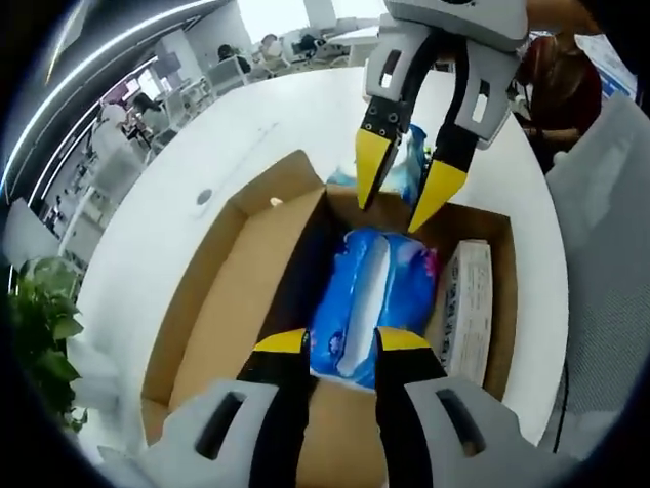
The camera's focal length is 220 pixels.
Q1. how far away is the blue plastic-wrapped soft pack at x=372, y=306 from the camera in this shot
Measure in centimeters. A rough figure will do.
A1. Roughly 14 centimeters from the viewpoint.

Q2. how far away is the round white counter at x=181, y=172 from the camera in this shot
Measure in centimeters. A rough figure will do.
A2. The depth is 46 centimeters.

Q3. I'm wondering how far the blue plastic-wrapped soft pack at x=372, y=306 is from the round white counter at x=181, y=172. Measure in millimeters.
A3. They're about 561 millimeters apart.

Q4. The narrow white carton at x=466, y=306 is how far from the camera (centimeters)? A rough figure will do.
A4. Maybe 12 centimeters.

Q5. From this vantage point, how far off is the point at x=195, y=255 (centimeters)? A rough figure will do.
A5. It's about 23 centimeters away.

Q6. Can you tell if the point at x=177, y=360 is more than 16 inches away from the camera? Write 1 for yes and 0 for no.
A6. 0

